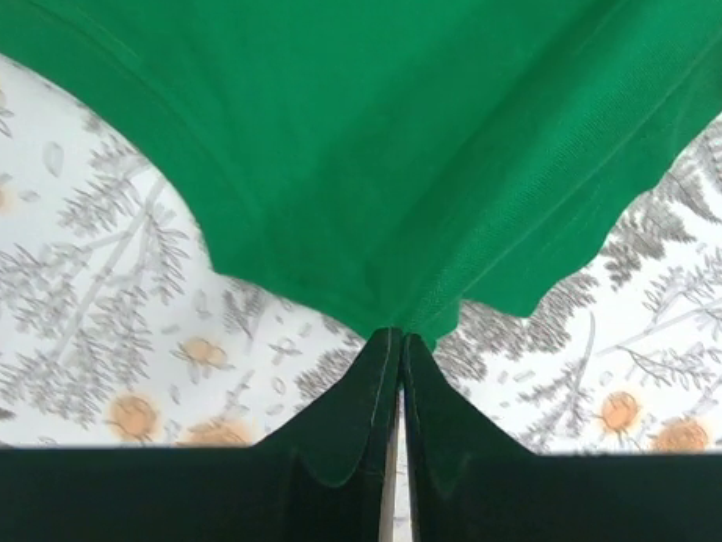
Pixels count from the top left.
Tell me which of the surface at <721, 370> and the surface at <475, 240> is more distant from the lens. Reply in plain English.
The surface at <721, 370> is farther.
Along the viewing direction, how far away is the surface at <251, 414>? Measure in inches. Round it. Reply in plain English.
Depth: 11 inches.
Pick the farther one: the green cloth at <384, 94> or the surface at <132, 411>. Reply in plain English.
That would be the surface at <132, 411>.
